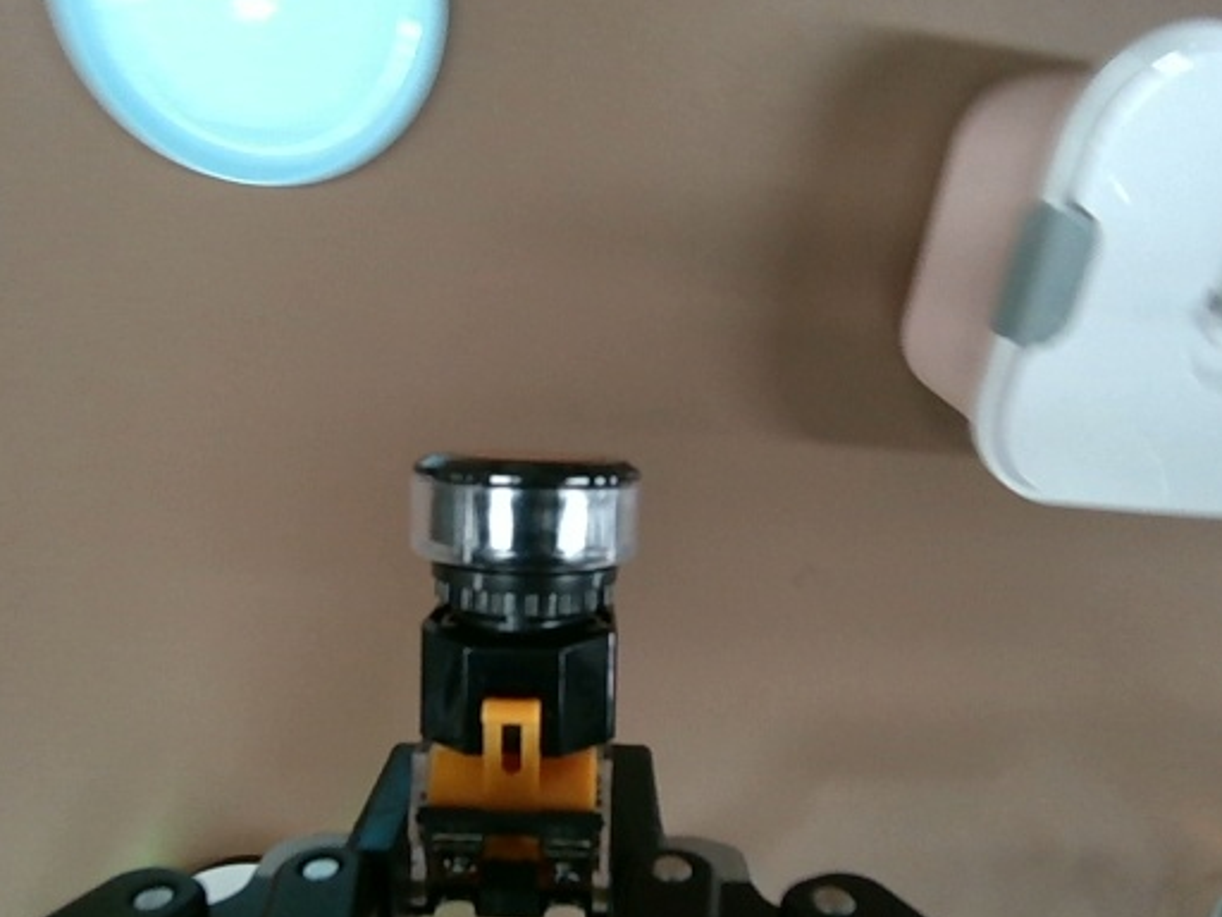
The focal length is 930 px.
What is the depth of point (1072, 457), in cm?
48.9
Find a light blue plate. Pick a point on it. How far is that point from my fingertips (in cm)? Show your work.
Where the fingertips would meet: at (517, 830), depth ≈ 16.4 cm
Light blue plate: at (258, 34), depth ≈ 47.7 cm
Forward = object depth - fingertip depth = 47.7 - 16.4 = 31.3 cm
Right of the fingertips ≈ -15.4 cm
Down from the fingertips ≈ -29.4 cm
Straight-line distance = √(forward² + right² + down²) = √(31.3² + (-15.4)² + (-29.4)²) = 45.6 cm
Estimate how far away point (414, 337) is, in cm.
55.9
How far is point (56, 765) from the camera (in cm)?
63.7
